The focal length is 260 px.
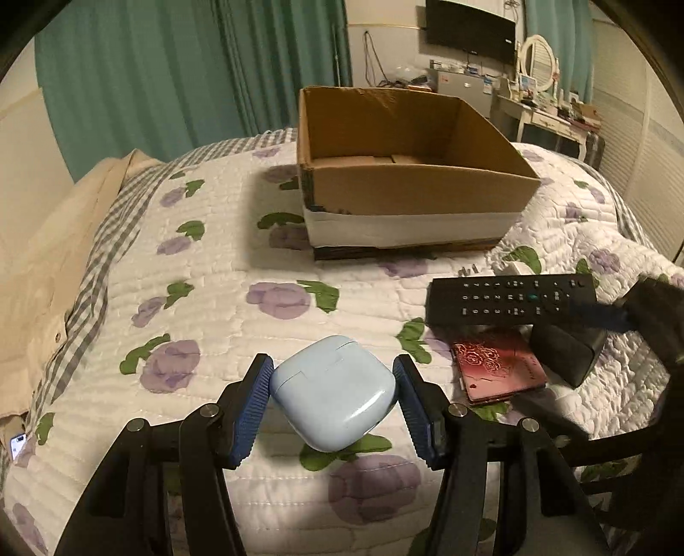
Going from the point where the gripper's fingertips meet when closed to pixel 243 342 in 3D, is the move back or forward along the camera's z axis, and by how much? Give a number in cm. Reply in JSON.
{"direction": "forward", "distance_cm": 2.4}

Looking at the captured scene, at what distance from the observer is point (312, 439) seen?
0.09m

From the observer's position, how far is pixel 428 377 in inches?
6.66

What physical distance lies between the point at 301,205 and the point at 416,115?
199 millimetres

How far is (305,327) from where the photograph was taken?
17.1cm

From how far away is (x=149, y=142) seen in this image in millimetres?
854

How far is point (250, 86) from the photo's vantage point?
1.51 m

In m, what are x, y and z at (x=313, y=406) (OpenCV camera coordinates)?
(-0.007, 0.043, 0.092)

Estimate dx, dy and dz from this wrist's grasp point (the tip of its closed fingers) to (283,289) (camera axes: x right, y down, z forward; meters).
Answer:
(-0.036, -0.037, 0.064)

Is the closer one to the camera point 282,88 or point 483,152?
point 483,152

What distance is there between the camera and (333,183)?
0.16 metres

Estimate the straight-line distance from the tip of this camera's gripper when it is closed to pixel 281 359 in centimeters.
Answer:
3.7

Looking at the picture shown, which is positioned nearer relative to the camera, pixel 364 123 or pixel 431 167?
pixel 431 167

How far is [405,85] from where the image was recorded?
122.1 centimetres

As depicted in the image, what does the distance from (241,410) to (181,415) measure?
0.224ft

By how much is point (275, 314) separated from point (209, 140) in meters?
1.69

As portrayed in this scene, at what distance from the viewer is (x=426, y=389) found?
89 millimetres

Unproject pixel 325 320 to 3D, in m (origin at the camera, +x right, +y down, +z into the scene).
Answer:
(-0.005, 0.019, 0.179)

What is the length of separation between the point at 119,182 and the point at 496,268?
710 mm

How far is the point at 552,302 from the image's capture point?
0.14m

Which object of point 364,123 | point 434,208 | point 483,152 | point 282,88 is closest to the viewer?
point 434,208

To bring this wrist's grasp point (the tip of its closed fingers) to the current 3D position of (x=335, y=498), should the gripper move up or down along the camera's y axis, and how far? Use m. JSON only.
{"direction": "down", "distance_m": 0.066}

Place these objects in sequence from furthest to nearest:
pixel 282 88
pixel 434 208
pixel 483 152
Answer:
1. pixel 282 88
2. pixel 483 152
3. pixel 434 208

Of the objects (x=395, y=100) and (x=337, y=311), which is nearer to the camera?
(x=337, y=311)

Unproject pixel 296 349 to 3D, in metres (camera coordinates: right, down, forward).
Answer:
(-0.022, 0.035, 0.158)

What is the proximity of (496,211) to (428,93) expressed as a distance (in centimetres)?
18.9

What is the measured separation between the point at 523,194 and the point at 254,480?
0.953 ft
